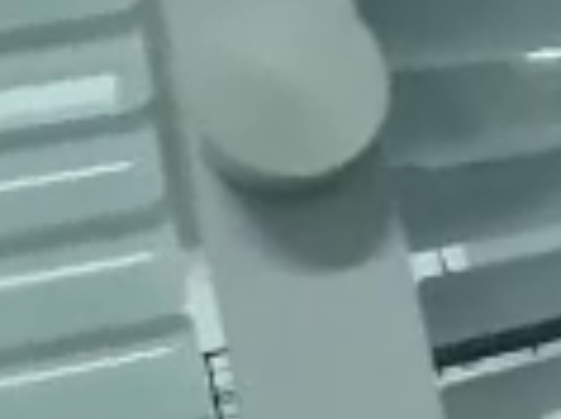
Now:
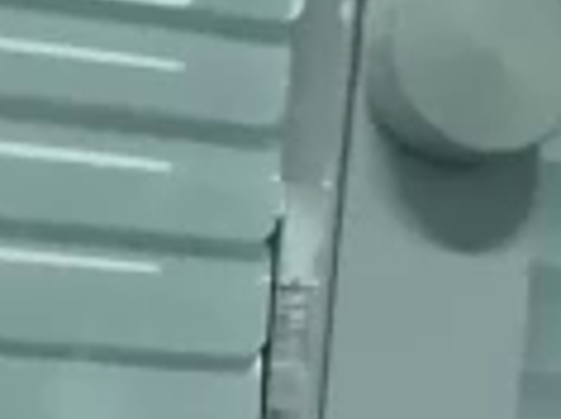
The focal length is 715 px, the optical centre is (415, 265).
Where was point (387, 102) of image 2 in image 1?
[216, 157]
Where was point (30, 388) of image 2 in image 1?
out of view
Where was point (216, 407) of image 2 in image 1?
out of view
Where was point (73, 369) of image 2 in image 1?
out of view
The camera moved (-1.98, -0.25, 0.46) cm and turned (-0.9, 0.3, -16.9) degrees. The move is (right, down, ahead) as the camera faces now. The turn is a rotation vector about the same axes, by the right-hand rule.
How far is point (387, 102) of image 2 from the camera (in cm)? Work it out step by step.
In image 1: (216, 157)
Lens distortion: small
Corrected for the turn = (216, 157) rotated by (0.9, -0.3, 16.9) degrees = (253, 91)
Parallax in x = 253 - 387 = -134 px
Pixels from centre = 253 - 415 = -162 px
Depth = (focal length · move right - pixels from centre · move ahead) / parallax = (715 · (-1.98) - (-162) · 0.46) / (-134) = (-1415.7 - (-74.52)) / (-134) = -1341.18 / (-134) = 10.0 cm
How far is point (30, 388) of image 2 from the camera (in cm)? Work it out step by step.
In image 1: out of view, so can't triangulate
Depth ≈ 12.0 cm
